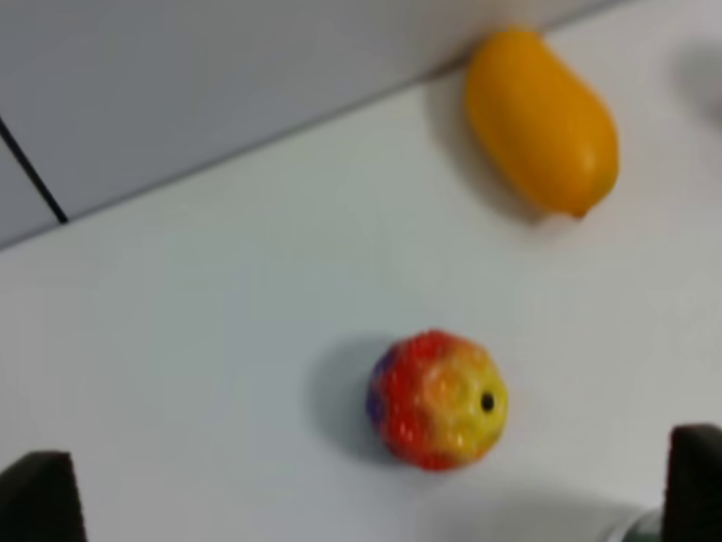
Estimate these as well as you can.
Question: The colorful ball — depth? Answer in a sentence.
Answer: Looking through the camera, the colorful ball is about 36.9 cm away.

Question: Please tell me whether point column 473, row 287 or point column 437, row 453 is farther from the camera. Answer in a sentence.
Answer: Seen from the camera, of point column 473, row 287 and point column 437, row 453 the further one is point column 473, row 287.

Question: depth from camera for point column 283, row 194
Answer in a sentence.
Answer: From where the picture was taken, point column 283, row 194 is about 45.8 cm away.

